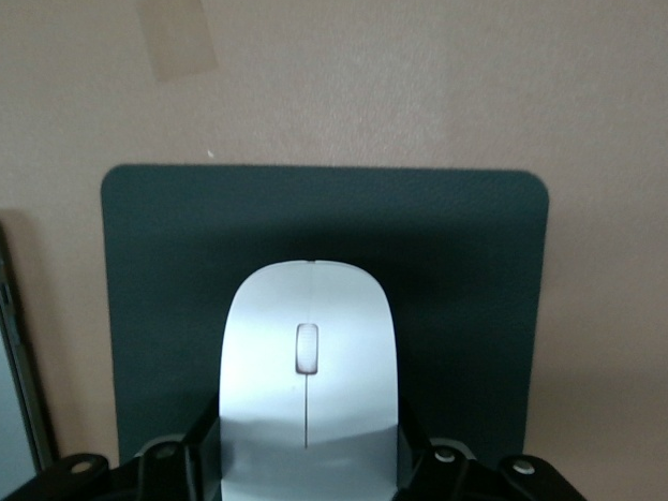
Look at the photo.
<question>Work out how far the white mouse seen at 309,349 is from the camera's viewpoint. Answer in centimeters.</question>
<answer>Roughly 13.8 cm.</answer>
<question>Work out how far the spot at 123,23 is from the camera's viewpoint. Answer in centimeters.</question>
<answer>Roughly 15.0 cm.</answer>
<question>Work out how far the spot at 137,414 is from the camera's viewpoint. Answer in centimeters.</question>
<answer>Roughly 16.9 cm.</answer>
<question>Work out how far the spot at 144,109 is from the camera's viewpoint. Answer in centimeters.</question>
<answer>Roughly 15.4 cm.</answer>
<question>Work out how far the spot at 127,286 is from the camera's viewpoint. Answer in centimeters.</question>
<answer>Roughly 16.2 cm.</answer>
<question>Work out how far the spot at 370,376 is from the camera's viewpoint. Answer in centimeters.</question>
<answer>Roughly 13.7 cm.</answer>
